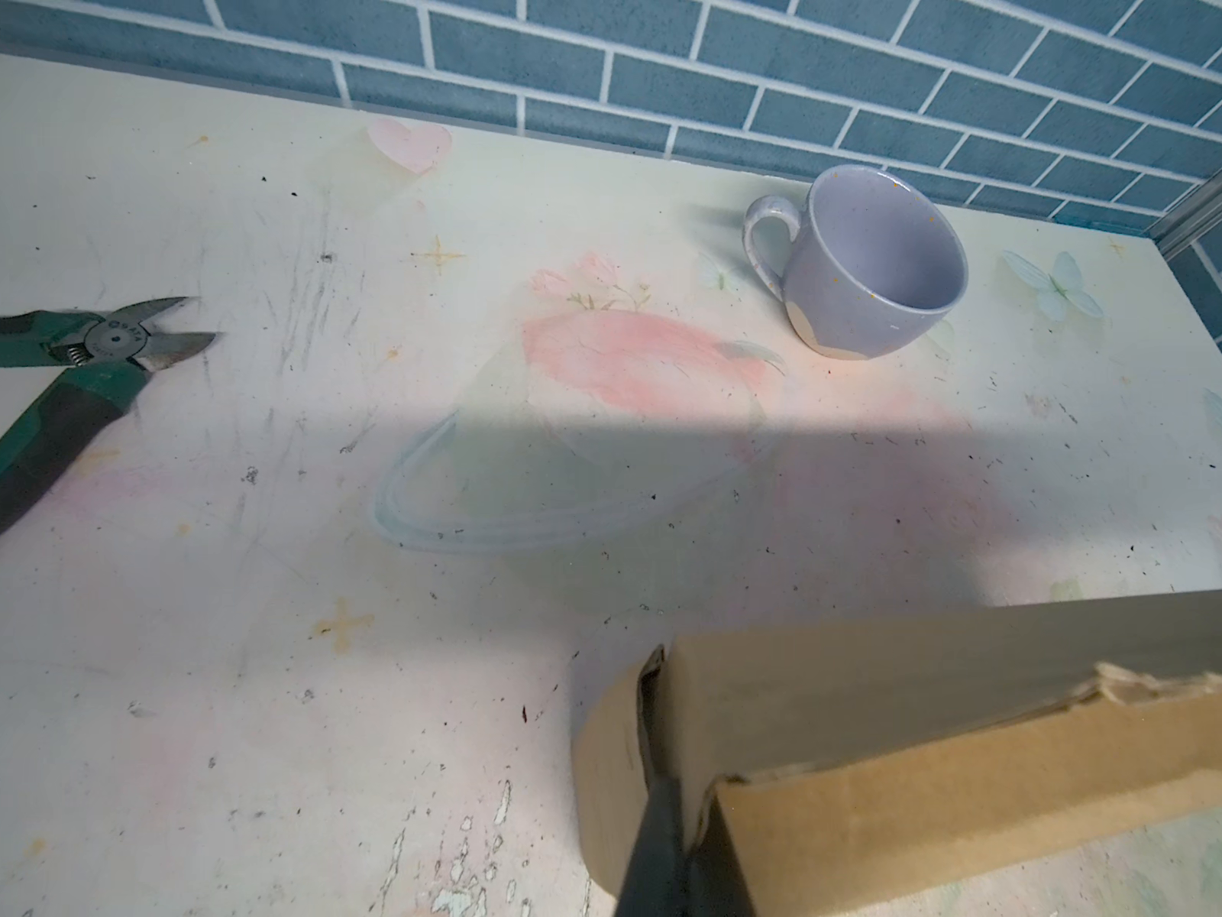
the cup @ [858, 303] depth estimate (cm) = 31.7
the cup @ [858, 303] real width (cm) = 12.5
